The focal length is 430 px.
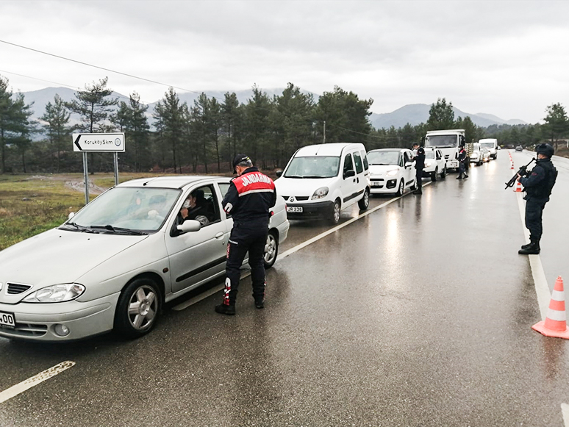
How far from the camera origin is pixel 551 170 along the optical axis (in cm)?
712

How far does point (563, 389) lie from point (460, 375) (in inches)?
29.4

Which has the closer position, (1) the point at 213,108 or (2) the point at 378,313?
(2) the point at 378,313

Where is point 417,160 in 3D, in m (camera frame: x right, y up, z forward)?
(5.24, 2.09, 16.84)

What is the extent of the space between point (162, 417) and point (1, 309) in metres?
1.86

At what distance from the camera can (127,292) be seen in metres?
4.11

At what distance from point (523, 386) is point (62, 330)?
385 cm

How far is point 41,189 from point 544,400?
34842 mm

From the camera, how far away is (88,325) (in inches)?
150

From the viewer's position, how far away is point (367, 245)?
8469mm

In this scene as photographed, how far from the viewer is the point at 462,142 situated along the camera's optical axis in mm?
26984

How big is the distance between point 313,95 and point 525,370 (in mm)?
78103

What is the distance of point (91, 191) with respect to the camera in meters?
32.5

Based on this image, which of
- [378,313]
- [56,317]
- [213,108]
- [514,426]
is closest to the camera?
[514,426]

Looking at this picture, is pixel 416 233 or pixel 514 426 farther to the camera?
pixel 416 233

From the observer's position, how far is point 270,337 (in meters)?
4.30

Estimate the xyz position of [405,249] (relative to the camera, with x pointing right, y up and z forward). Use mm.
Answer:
(2272, -677, 8016)

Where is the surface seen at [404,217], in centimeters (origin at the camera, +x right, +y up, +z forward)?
(327, -12, 1162)

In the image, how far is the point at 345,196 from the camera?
37.4 feet

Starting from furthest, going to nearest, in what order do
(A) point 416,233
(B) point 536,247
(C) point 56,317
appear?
(A) point 416,233, (B) point 536,247, (C) point 56,317

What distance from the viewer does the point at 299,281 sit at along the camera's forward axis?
6.20m

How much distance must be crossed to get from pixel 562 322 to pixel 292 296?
2975 millimetres

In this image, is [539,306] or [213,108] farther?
[213,108]
